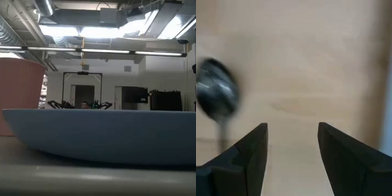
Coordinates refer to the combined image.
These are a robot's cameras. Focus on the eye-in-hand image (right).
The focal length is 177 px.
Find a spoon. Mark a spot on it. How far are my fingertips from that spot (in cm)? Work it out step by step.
Where the fingertips would meet: at (290, 130), depth ≈ 11.0 cm
Spoon: at (216, 95), depth ≈ 14.7 cm
Ahead = object depth − fingertip depth = 14.7 − 11.0 = 3.7 cm
Right of the fingertips ≈ -5.8 cm
Down from the fingertips ≈ -2.3 cm
Total distance = √(ahead² + right² + down²) = √(3.7² + (-5.8)² + (-2.3)²) = 7.3 cm
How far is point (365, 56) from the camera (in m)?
0.150
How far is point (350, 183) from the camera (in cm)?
6.3
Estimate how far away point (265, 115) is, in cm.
16.8
